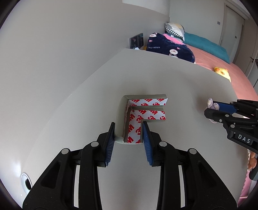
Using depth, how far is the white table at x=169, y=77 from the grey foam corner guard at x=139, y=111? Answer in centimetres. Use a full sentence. The segment joining the white table at x=169, y=77 and the grey foam corner guard at x=139, y=111 has a length of 17.4 cm.
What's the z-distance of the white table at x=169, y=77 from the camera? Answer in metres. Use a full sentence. From where the picture was taken, the white table at x=169, y=77 is about 0.247 m away.
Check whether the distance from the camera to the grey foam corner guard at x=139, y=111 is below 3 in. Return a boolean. false
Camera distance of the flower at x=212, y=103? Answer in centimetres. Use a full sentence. Along the camera's viewing axis, the flower at x=212, y=103 is 13.5 cm out.
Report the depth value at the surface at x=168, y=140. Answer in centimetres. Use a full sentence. The z-distance from the camera to the surface at x=168, y=140 is 14.4 cm.
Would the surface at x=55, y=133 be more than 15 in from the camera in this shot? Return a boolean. false
